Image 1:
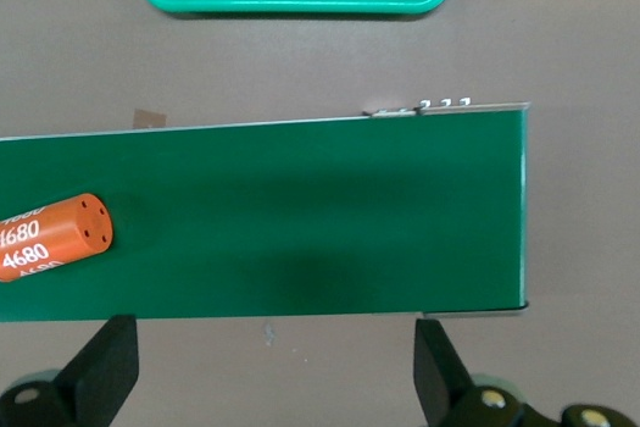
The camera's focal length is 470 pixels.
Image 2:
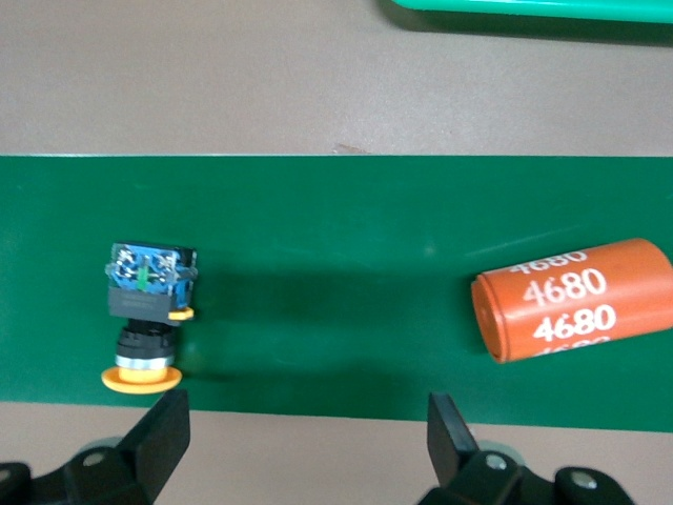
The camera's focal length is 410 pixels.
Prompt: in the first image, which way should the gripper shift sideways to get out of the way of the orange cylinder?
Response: right

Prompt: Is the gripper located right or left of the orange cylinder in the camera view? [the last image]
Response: left

